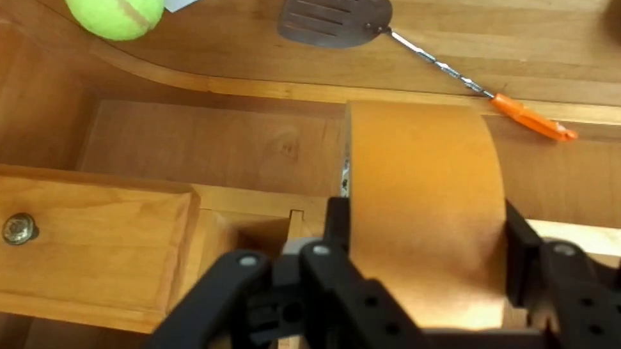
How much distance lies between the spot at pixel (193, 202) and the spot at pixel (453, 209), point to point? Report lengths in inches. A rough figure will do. about 9 in
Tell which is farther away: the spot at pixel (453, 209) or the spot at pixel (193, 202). the spot at pixel (193, 202)
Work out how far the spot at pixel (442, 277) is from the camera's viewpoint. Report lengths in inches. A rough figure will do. about 6 in
